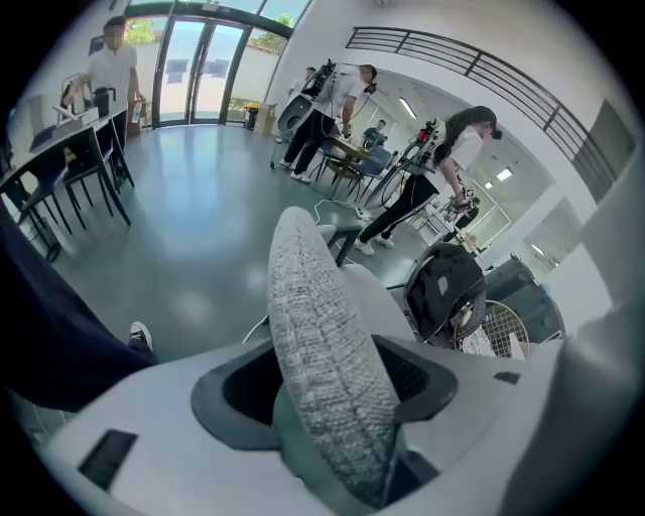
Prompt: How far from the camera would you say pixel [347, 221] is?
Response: 167.8 centimetres.

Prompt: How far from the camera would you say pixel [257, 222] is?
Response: 113.3 centimetres.

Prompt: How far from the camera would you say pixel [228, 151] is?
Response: 170.9 centimetres.

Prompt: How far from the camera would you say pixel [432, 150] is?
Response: 68.7 centimetres.

